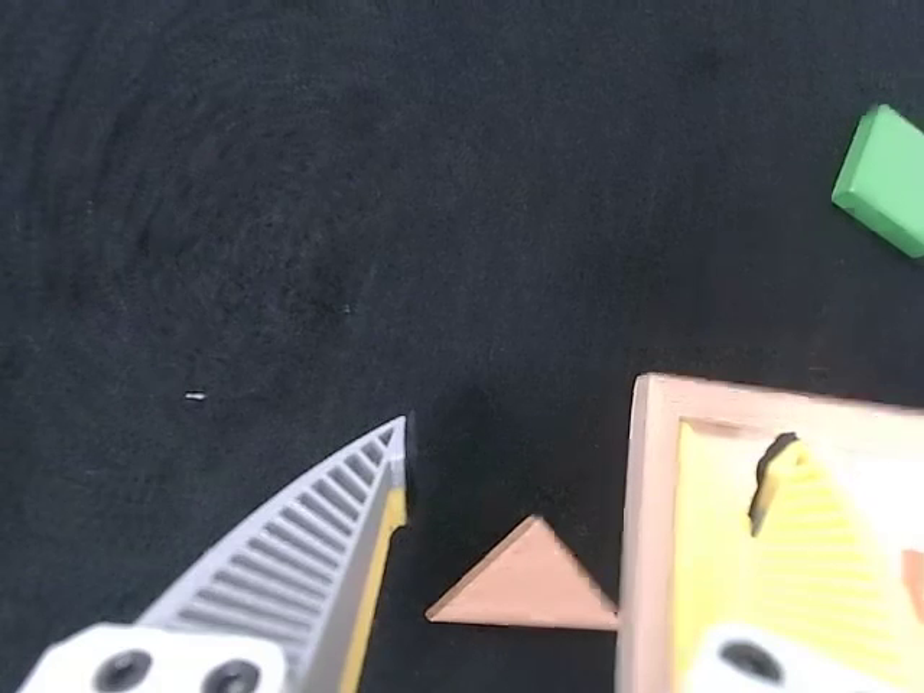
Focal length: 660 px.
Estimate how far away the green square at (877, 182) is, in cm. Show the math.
Physical size ≈ 4.0 cm
Edges: (877, 106), (877, 234)
Size in pixels = 234 - 106 = 128 px
Distance = focal length × physical size / size in pixels = 660 × 4.0 / 128 = 20.6 cm
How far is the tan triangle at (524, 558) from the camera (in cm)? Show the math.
Physical size ≈ 2.5 cm
Edges: (521, 625), (526, 518)
Size in pixels = √((526 - 521)² + (625 - 518)²) = 107 px
Distance = focal length × physical size / size in pixels = 660 × 2.5 / 107 = 15.4 cm
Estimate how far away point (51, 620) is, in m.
0.14
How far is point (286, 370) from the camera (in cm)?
15.8
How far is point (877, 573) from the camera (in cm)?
8.8
